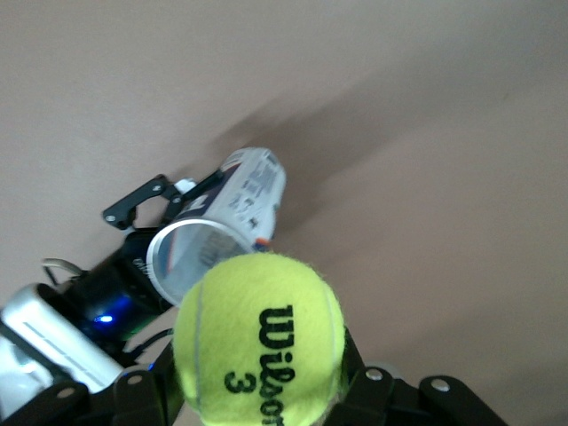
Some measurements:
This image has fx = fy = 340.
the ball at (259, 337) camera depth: 11.8 centimetres
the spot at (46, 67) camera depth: 37.1 centimetres
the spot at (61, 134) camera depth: 40.4 centimetres
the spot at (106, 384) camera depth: 26.3 centimetres
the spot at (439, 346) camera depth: 52.5 centimetres
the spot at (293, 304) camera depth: 12.3 centimetres
